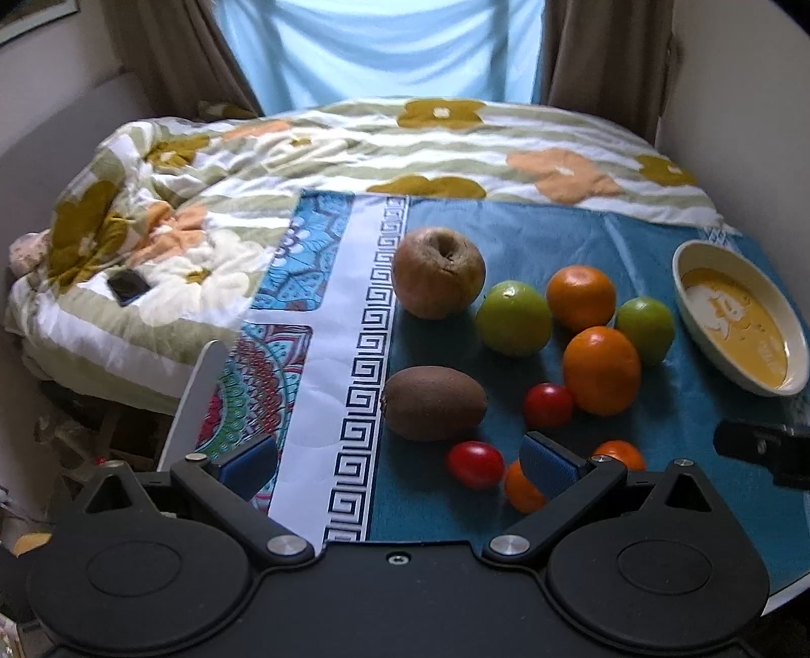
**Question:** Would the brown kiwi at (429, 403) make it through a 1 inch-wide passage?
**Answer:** Nope

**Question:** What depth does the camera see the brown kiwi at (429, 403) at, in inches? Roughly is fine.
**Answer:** Roughly 9 inches from the viewpoint.

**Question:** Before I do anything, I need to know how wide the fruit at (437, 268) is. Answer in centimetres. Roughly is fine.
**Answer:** I'd estimate 7 centimetres.

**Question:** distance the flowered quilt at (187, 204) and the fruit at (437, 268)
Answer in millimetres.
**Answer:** Estimated: 897 millimetres.

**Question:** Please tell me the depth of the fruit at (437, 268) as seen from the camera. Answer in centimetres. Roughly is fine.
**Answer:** It's about 26 centimetres away.

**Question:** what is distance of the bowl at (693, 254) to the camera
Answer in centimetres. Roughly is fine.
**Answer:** 31 centimetres from the camera.

